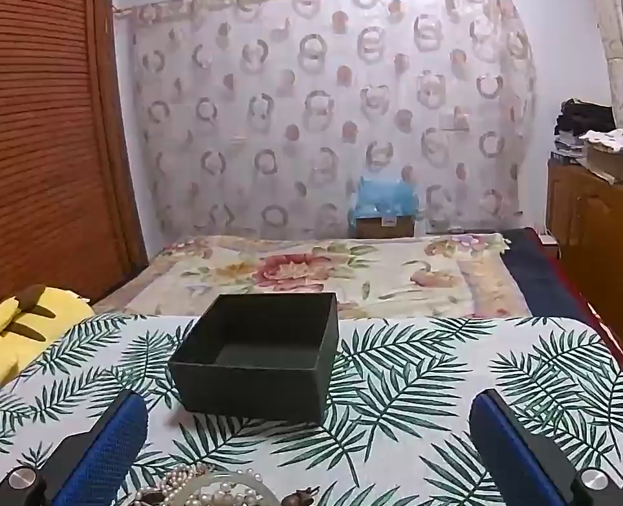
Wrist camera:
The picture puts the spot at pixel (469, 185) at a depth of 2.09 meters.
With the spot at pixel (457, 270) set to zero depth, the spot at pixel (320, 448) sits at -0.96 meters.
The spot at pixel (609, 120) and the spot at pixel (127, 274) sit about 2.43 meters from each other.
